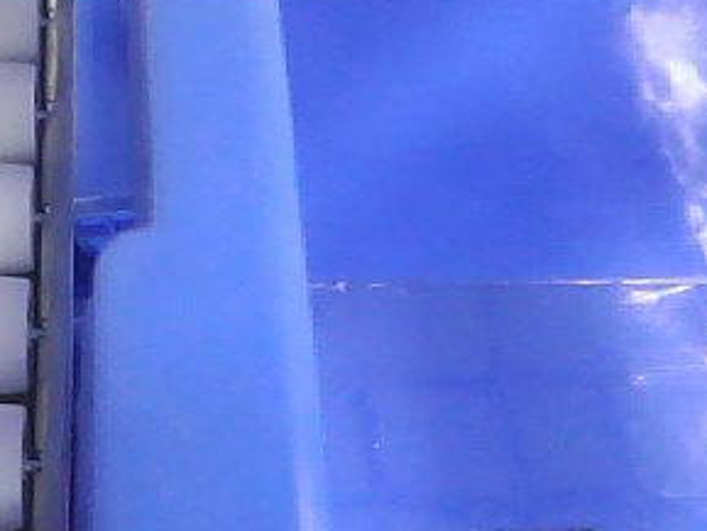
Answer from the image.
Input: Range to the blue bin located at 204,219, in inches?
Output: 4.6 in
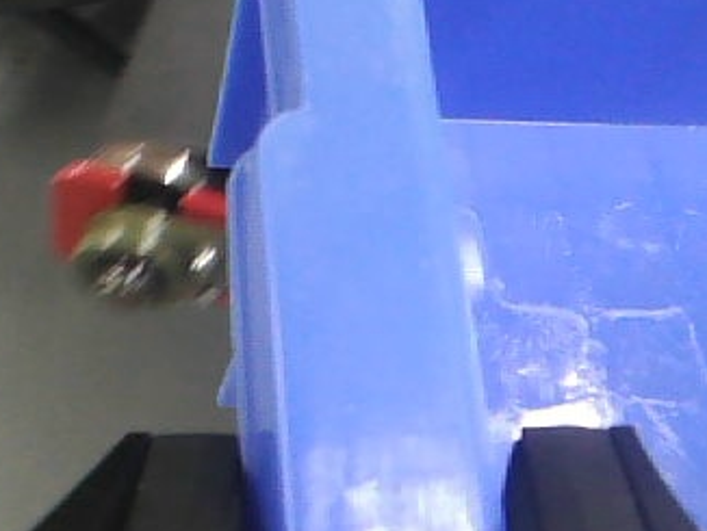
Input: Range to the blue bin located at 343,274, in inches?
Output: 4.2 in
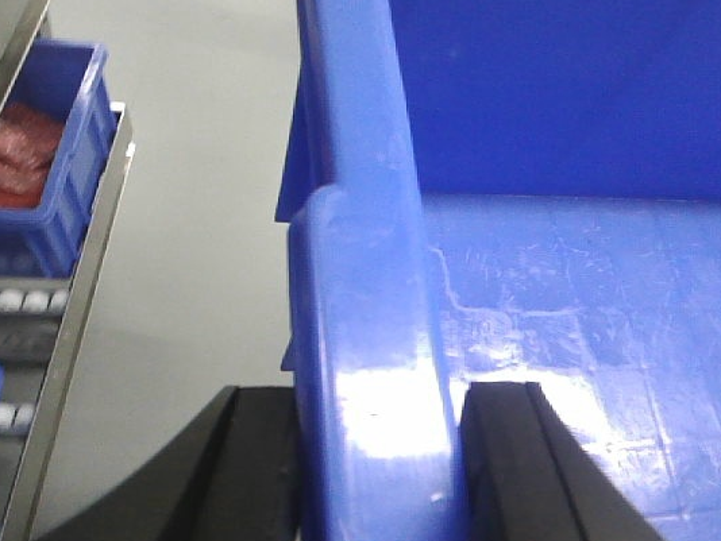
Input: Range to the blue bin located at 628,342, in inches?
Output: 12.1 in
